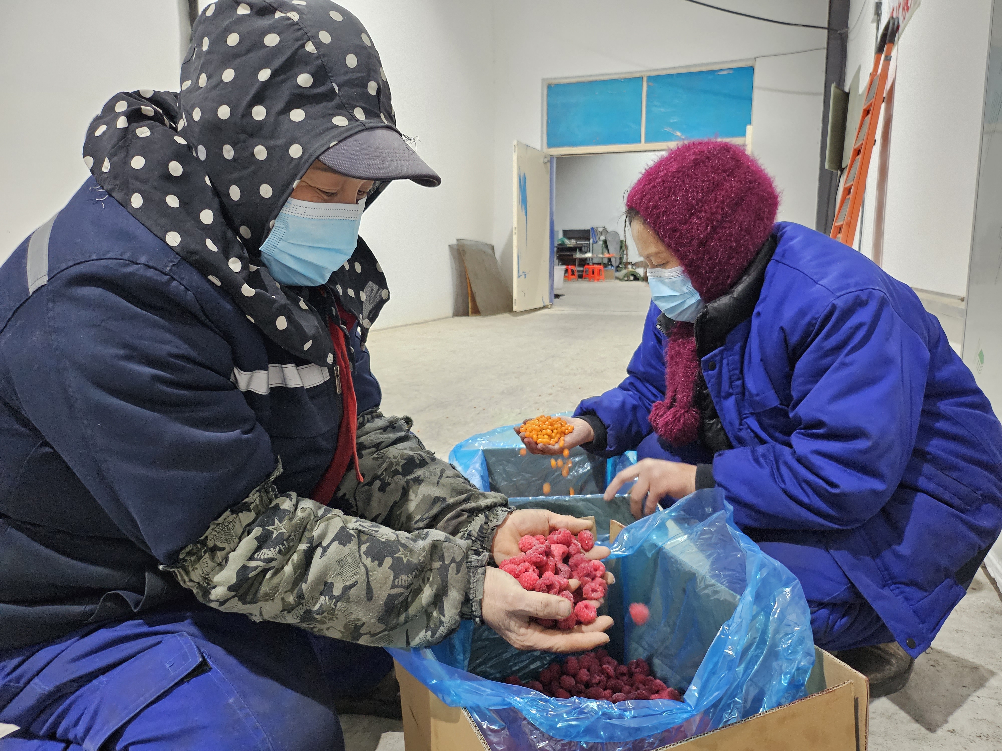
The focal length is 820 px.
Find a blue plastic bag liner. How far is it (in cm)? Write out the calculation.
Location: (531, 470)
Opposite edges: (449, 458), (631, 486)
Span in pixels = √((631 − 449)² + (486 − 458)²) = 184 px
True span ≈ 35.8 cm
Distance from the camera = focal length × true span ÷ span in pixels = 820 × 35.8 ÷ 184 = 159.5 cm
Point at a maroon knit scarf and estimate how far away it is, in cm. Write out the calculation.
Location: (678, 389)
Opposite edges: (674, 445), (682, 322)
Span in pixels = √((682 − 674)² + (445 − 322)²) = 123 px
True span ≈ 19.0 cm
Distance from the camera = focal length × true span ÷ span in pixels = 820 × 19.0 ÷ 123 = 126.7 cm
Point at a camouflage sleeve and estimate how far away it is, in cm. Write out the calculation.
Location: (340, 570)
Opposite edges: (162, 567), (481, 585)
Span in pixels = √((481 − 162)² + (585 − 567)²) = 320 px
True span ≈ 33.5 cm
Distance from the camera = focal length × true span ÷ span in pixels = 820 × 33.5 ÷ 320 = 85.8 cm
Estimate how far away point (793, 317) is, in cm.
104.9
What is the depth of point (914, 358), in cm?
101.1
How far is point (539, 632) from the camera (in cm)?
91.3
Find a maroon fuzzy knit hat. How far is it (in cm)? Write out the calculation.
Location: (708, 249)
Opposite edges: (674, 445), (717, 141)
Span in pixels = √((717 − 674)² + (445 − 141)²) = 307 px
True span ≈ 42.0 cm
Distance from the camera = focal length × true span ÷ span in pixels = 820 × 42.0 ÷ 307 = 112.2 cm
